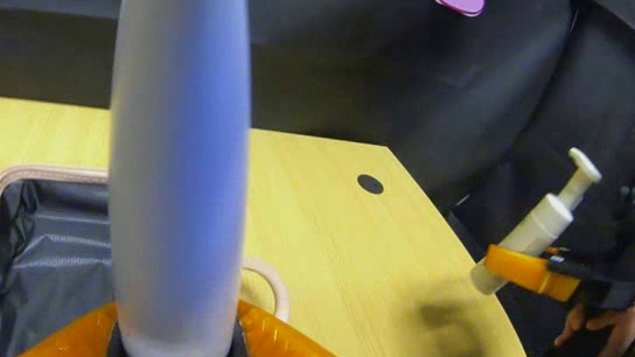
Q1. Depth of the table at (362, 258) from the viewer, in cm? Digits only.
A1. 48.5

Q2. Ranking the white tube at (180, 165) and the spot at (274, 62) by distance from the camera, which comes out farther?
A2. spot at (274, 62)

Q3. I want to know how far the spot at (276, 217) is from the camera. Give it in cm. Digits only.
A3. 47.6

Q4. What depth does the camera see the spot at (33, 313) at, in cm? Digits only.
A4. 21.5

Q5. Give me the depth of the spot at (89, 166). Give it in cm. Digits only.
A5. 39.2

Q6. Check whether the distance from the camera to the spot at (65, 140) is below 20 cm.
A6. no

